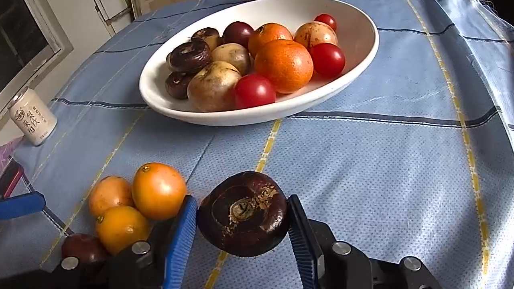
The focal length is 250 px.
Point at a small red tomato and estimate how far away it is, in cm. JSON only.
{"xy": [252, 90], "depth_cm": 17.2}
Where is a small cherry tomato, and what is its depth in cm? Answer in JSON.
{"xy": [326, 16], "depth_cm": 24.3}
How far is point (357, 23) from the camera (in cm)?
22.5
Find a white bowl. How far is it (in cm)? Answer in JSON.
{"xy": [357, 34], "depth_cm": 22.1}
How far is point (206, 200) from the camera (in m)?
0.122
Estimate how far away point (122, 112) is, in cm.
28.4
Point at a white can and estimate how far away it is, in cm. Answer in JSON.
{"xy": [32, 116], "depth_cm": 28.7}
